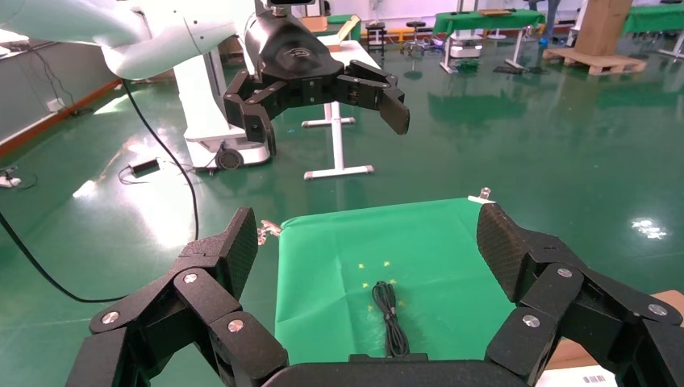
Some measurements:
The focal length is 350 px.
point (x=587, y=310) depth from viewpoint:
0.093 meters.
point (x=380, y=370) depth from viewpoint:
0.067 meters.
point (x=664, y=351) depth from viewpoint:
0.078 meters.
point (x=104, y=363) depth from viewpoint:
0.073 meters.
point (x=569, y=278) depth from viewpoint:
0.096 meters.
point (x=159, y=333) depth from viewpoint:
0.091 meters.
